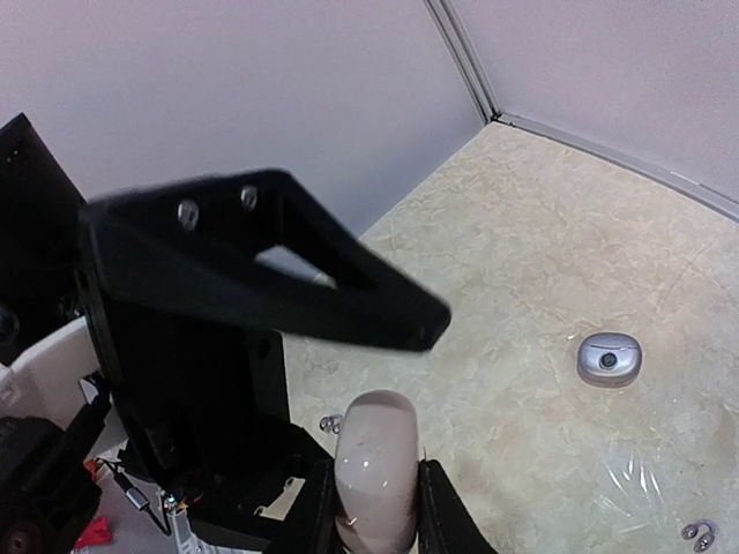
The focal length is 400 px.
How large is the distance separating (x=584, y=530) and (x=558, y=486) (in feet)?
0.161

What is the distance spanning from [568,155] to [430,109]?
0.838ft

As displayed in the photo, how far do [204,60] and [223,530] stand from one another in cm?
53.5

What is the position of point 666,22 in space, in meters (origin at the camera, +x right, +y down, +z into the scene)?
(0.297, -0.254, 0.259)

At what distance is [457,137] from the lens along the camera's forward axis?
69.3 cm

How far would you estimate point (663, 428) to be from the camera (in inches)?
10.30

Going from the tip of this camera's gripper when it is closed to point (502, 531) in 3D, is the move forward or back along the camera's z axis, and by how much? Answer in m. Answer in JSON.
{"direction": "forward", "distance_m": 0.194}

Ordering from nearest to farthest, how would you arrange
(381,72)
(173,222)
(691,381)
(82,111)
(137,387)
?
(173,222)
(137,387)
(691,381)
(82,111)
(381,72)

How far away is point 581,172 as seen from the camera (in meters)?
0.476

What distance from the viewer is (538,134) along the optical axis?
57.1cm

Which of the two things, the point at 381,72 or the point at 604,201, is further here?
the point at 381,72

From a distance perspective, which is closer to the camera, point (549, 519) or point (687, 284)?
point (549, 519)

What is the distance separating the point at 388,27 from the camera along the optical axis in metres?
0.534

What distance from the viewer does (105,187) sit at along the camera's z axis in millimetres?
459

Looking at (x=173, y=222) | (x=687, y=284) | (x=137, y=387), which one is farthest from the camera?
(x=687, y=284)

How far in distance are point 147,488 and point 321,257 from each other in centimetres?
69.6

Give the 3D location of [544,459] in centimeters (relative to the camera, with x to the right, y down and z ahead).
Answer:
(15.8, 16.7, 30.8)

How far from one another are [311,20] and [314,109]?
138 mm

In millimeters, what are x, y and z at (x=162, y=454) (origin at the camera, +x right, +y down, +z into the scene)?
(-73, 63, 115)

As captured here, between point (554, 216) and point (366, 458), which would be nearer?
point (366, 458)

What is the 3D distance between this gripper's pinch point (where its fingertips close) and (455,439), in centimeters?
30.8

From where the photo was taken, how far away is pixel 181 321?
0.110m

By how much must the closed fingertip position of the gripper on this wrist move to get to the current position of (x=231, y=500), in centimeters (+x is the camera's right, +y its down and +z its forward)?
(-5.4, 3.2, 3.2)

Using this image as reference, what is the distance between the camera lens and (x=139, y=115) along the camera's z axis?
1.445 ft

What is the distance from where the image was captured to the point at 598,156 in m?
0.475

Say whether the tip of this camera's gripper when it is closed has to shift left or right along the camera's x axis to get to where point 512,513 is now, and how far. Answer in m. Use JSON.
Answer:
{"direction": "right", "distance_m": 0.125}

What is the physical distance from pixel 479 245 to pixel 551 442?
0.881 feet
